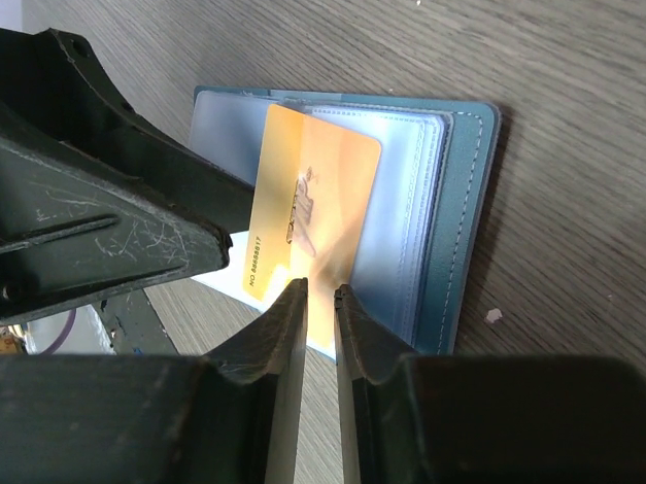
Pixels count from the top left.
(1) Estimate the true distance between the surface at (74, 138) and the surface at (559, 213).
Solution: 18.7 centimeters
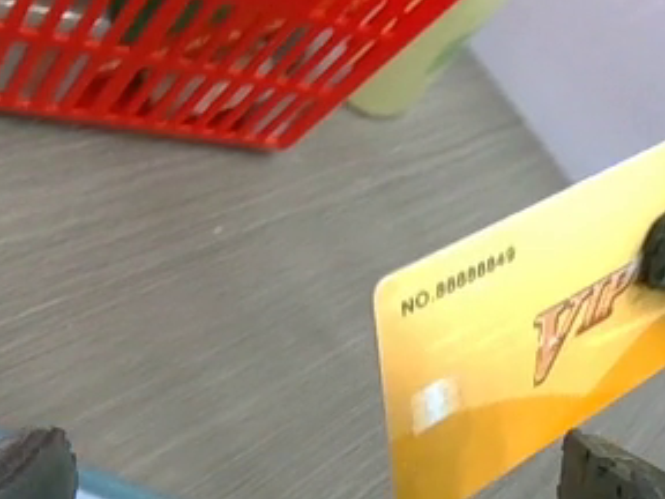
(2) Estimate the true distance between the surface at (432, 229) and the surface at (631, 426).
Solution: 19.3 centimeters
